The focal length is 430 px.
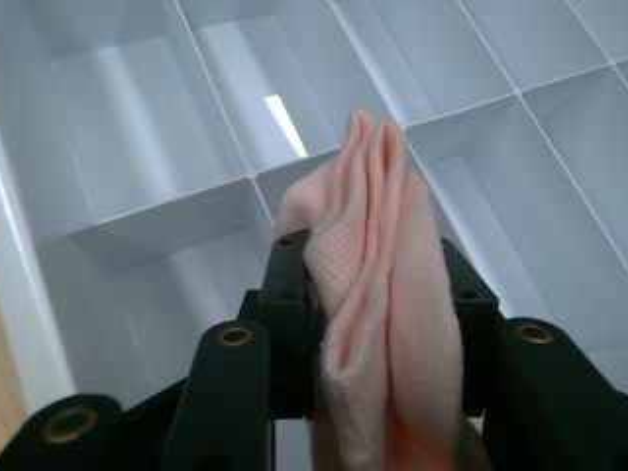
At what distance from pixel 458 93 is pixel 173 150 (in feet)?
0.45

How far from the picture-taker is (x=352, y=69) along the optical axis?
6.89 inches

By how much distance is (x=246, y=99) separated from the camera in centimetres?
21.0

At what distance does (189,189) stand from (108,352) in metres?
0.09

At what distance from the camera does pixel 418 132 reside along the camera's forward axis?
0.17m

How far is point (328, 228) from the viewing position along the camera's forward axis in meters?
0.09

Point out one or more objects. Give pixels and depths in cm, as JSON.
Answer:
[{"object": "cloth", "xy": [381, 295], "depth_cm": 7.9}, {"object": "divider", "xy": [487, 108], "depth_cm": 17.6}]

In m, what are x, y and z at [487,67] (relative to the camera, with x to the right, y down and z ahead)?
(0.077, -0.074, 0.186)

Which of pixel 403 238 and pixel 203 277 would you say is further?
pixel 203 277

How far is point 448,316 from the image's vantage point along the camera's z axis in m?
0.07

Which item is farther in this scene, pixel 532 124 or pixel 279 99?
pixel 279 99

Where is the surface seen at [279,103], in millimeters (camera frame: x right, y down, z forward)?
(-17, -66, 213)

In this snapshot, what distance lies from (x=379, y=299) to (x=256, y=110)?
0.508 ft

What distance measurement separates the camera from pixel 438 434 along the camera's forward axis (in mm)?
70

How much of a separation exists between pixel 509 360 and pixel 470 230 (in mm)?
153

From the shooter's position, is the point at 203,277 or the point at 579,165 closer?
the point at 203,277

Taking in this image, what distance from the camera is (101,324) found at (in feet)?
0.42

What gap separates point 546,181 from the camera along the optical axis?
17.7 cm
